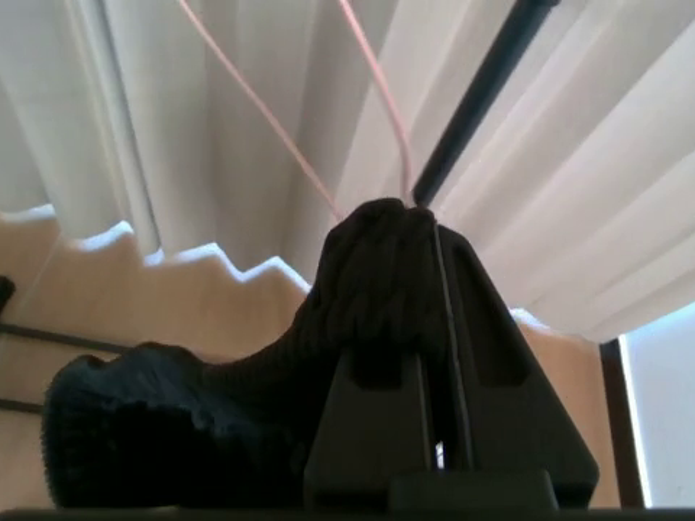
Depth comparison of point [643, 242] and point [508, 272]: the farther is point [508, 272].
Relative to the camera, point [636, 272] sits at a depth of 1138 millimeters.
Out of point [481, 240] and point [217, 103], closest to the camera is point [217, 103].
